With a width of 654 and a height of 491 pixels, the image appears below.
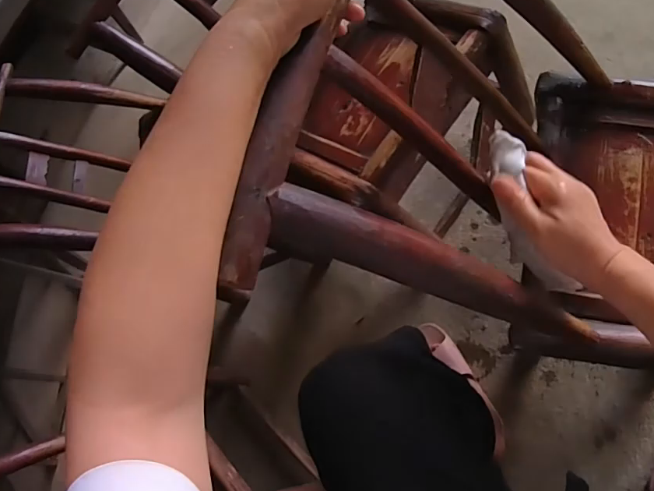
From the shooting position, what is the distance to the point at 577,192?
34.6cm

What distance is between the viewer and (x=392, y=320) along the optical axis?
0.891 meters

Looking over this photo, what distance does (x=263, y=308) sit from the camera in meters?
1.053

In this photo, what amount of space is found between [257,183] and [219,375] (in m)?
0.860

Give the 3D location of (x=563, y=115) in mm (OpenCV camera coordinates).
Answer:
(284, -172, 530)

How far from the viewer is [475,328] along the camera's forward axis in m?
0.809

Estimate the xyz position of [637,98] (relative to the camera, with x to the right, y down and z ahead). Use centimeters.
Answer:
(36.8, -19.8, 48.2)

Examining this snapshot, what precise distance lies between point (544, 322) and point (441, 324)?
0.451 metres

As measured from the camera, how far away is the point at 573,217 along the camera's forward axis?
33.1cm

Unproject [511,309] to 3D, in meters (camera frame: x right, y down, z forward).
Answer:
(0.146, 0.050, 0.358)

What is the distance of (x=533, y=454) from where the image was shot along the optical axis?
2.291 feet

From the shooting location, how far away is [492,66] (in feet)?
2.247

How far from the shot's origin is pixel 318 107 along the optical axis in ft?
2.460

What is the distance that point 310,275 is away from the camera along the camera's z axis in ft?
3.274
